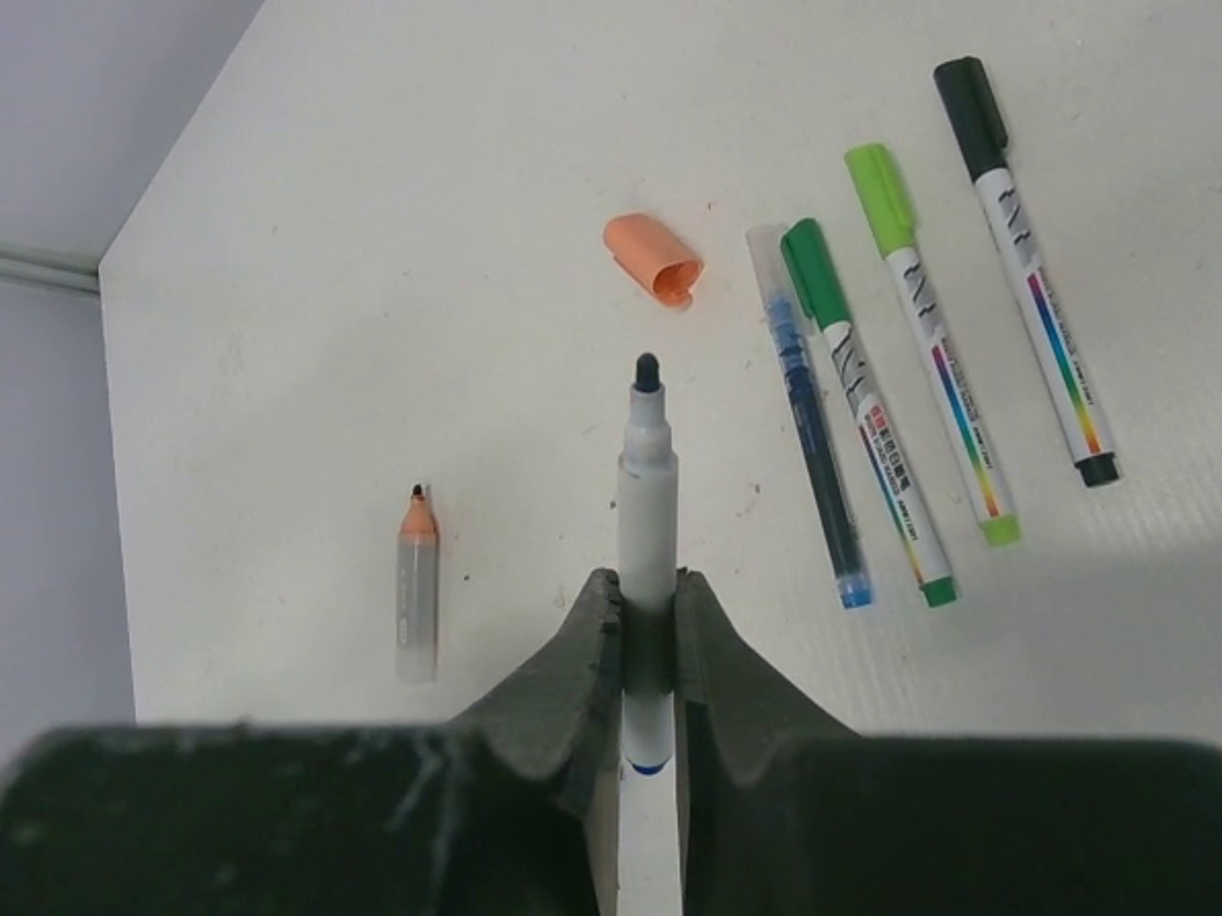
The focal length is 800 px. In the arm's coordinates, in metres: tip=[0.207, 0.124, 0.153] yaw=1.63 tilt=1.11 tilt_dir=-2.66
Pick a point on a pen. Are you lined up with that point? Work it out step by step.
Pen: pixel (960, 81)
Spot straight below the gripper: (918, 579)
Gap right in the image ~ 0.020 m
Gap up in the image ~ 0.154 m
Image right, in the arm's axes = (cos(yaw), sin(yaw)) = (cos(1.63), sin(1.63)) = (-0.059, 0.998)
Image up, in the arm's axes = (-sin(yaw), cos(yaw)) = (-0.998, -0.059)
Move = gap right * image right + gap up * image up = 0.020 * (-0.059, 0.998) + 0.154 * (-0.998, -0.059) = (-0.155, 0.011) m
Target = tip + move = (0.207, 0.124) + (-0.155, 0.011) = (0.052, 0.135) m
Distance to move = sqrt((-0.155)**2 + 0.011**2) = 0.155 m
Lined up (within 0.02 m)? 0.155 >= 0.02, so no
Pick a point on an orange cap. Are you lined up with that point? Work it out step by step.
Orange cap: pixel (645, 247)
Spot straight below the gripper: (918, 579)
Gap right in the image ~ -0.101 m
Gap up in the image ~ 0.128 m
Image right, in the arm's axes = (cos(yaw), sin(yaw)) = (cos(1.63), sin(1.63)) = (-0.059, 0.998)
Image up, in the arm's axes = (-sin(yaw), cos(yaw)) = (-0.998, -0.059)
Move = gap right * image right + gap up * image up = -0.101 * (-0.059, 0.998) + 0.128 * (-0.998, -0.059) = (-0.122, -0.108) m
Target = tip + move = (0.207, 0.124) + (-0.122, -0.108) = (0.085, 0.016) m
Distance to move = sqrt((-0.122)**2 + (-0.108)**2) = 0.163 m
Lined up (within 0.02 m)? 0.163 >= 0.02, so no
